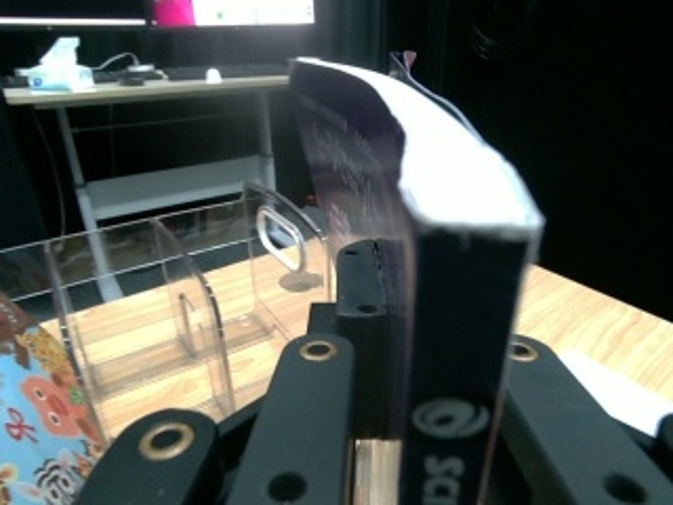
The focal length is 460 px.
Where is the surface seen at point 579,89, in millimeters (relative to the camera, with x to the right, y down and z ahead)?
(665, -446, 1228)

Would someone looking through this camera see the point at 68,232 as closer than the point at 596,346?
No

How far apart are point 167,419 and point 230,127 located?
201.7 centimetres

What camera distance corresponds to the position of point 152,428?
0.200ft

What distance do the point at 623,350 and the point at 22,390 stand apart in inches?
18.61

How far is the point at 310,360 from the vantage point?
72 millimetres

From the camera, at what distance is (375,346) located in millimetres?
82

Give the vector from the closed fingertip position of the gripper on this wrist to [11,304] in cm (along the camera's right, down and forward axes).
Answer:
(-24.4, 2.9, 21.5)

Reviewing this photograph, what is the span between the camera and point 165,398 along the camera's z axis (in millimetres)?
367

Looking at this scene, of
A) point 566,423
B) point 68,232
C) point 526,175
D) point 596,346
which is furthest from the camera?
point 68,232

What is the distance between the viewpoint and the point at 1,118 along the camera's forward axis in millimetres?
1291

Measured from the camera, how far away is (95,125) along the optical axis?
5.630 ft

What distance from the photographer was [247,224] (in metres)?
0.410

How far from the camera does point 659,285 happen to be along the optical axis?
45.79 inches

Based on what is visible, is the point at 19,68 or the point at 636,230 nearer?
the point at 636,230

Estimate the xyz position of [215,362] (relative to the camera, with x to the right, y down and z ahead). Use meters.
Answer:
(-0.082, 0.075, 0.313)

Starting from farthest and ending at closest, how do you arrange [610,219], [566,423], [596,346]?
[610,219] → [596,346] → [566,423]

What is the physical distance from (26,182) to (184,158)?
2.101 feet

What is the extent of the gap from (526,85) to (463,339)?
1517mm

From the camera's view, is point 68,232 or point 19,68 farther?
point 68,232

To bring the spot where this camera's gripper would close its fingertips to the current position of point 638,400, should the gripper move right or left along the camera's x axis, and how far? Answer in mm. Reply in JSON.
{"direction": "right", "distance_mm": 230}

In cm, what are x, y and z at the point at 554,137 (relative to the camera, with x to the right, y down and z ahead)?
(64.0, -33.7, 132.3)

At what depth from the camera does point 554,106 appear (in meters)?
1.302

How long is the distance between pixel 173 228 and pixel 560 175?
1254 millimetres

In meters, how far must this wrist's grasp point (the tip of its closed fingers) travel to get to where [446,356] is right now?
0.062

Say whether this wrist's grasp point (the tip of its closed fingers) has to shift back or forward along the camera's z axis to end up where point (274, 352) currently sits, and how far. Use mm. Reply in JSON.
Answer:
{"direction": "forward", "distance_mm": 304}

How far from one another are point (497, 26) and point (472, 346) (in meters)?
1.603
